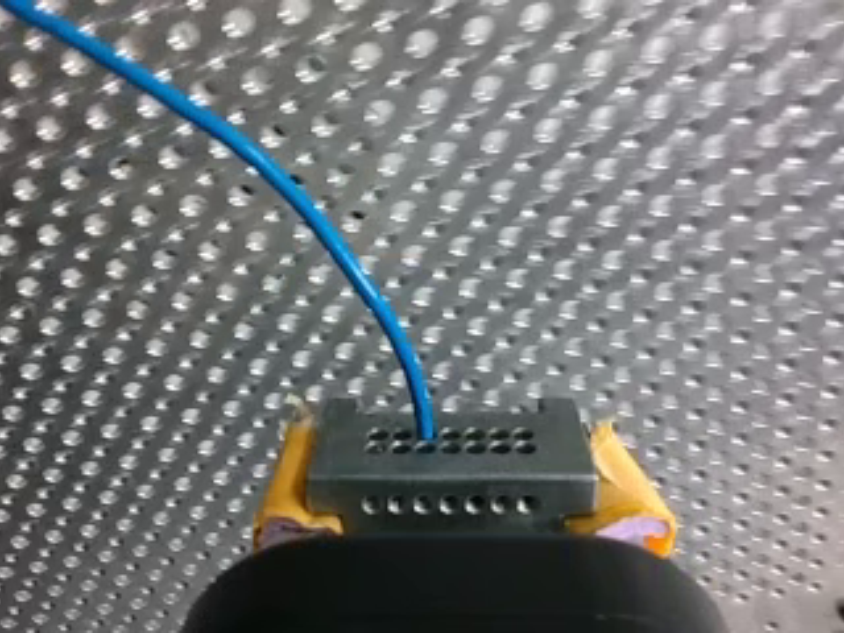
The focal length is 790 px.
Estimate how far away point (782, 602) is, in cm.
44.8
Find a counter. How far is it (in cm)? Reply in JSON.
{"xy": [692, 265], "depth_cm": 33.0}
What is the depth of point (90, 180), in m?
0.307
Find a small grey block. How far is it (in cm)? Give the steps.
Location: (454, 462)
Endpoints: (307, 466), (594, 466)
Apparent span = 594 − 307 = 287 px
True span ≈ 4.0 cm
Depth = focal length × true span / apparent span = 790 × 4.0 / 287 = 11.0 cm
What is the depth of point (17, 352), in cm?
35.1
